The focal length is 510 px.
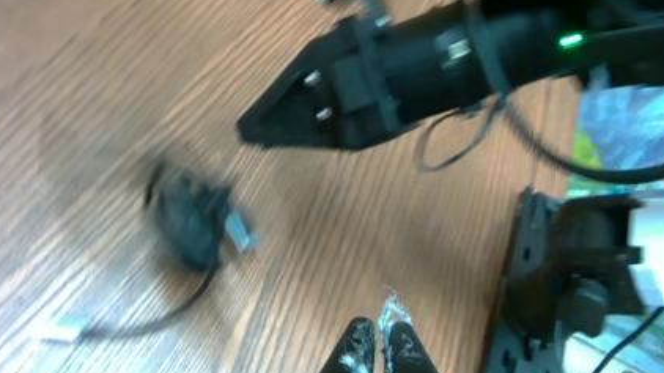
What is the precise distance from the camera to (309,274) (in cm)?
45.7

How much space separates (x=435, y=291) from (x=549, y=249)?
0.138 metres

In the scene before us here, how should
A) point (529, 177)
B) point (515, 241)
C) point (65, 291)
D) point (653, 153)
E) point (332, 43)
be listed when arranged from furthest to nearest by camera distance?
1. point (653, 153)
2. point (529, 177)
3. point (515, 241)
4. point (65, 291)
5. point (332, 43)

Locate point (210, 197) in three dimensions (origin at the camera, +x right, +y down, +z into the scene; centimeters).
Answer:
(-10.4, 0.9, 45.9)

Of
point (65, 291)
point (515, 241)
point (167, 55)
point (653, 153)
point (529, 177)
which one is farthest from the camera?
point (653, 153)

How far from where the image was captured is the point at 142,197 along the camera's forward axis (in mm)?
456

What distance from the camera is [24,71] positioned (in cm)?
49.0

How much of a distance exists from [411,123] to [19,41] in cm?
41.5

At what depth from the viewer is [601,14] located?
21.7cm

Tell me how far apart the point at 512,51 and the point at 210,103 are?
0.348 meters

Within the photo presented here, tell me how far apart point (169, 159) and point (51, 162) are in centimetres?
9.2

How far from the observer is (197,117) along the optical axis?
20.18 inches

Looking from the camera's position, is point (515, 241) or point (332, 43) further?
point (515, 241)

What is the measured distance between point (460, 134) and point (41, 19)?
1.490 ft

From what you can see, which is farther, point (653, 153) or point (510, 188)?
point (653, 153)

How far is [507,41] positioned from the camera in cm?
24.8

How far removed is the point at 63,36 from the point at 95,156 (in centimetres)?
14.5

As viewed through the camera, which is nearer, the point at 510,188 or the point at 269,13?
the point at 510,188

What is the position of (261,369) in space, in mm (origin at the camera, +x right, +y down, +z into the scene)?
(-52, 140, 407)

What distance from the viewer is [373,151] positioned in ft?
1.799

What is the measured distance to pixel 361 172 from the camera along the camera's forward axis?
0.528 m

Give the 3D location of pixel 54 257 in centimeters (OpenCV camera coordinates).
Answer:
(-20.9, 5.3, 41.3)

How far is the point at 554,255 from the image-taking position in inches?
14.29
